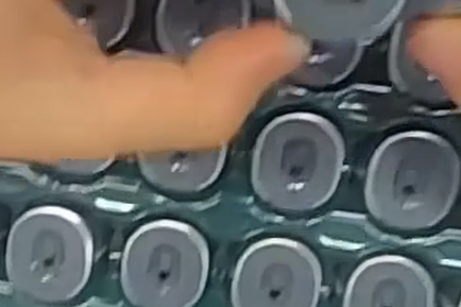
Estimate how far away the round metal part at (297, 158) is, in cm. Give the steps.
Endpoints: (296, 112), (296, 217)
Physical span ~ 3.2 cm
Span in pixels = 217 - 112 = 105 px
Focal length ~ 830 px
Distance = focal length * physical span / span in pixels = 830 * 3.2 / 105 = 25.3 cm
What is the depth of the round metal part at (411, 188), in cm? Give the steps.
Endpoints: (411, 131), (411, 233)
Physical span ~ 3.1 cm
Span in pixels = 233 - 131 = 102 px
Distance = focal length * physical span / span in pixels = 830 * 3.1 / 102 = 25.2 cm
